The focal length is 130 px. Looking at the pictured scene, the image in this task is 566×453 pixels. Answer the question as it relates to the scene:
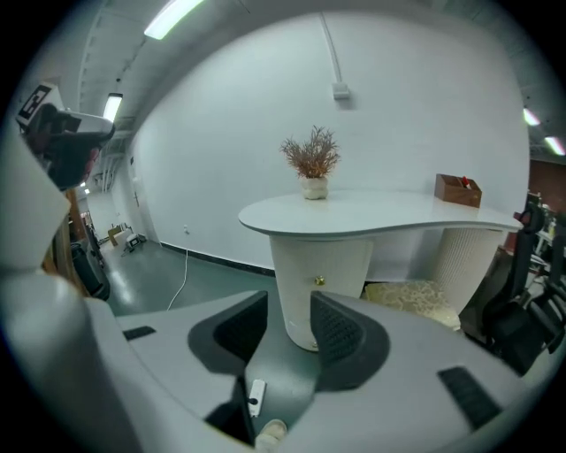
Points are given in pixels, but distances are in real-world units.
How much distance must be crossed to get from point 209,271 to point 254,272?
54.2 centimetres

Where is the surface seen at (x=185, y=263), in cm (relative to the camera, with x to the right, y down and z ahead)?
(-132.5, 48.8, 145.9)

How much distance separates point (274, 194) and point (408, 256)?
1067 mm

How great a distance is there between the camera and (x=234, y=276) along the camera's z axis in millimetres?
1262

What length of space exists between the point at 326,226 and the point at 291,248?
0.135 meters

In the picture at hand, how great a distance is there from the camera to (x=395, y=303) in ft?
1.235

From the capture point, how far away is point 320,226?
0.846ft

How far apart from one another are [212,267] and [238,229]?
0.656 meters

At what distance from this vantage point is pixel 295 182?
852mm

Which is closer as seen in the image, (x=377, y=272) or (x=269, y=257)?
(x=377, y=272)

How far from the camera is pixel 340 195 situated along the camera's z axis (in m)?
0.578

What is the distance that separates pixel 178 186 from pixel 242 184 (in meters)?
0.979

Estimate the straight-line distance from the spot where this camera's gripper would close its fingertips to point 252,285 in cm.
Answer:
120.0

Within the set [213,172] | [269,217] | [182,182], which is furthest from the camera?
[182,182]

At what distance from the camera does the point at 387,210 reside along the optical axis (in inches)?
12.59

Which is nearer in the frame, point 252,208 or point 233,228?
point 252,208

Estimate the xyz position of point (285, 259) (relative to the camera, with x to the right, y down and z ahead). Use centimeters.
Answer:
(-0.5, 10.0, 38.4)

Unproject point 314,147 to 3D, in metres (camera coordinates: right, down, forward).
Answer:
(0.100, -0.286, 0.440)

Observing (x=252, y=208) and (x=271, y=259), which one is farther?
(x=271, y=259)

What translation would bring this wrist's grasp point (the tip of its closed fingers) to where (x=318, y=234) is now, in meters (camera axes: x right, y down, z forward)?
(0.063, -0.038, 0.124)

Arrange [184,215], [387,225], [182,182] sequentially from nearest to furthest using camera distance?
[387,225] → [182,182] → [184,215]

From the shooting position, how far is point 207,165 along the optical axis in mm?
1030

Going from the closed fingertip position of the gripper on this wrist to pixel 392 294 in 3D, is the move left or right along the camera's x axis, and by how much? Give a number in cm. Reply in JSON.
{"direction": "right", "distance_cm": 43.4}

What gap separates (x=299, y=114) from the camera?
2.241 feet

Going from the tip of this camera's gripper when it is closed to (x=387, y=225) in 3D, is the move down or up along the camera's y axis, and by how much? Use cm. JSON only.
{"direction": "up", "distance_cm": 5.4}

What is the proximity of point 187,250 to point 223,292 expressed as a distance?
991mm

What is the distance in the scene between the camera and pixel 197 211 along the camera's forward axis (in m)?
1.276
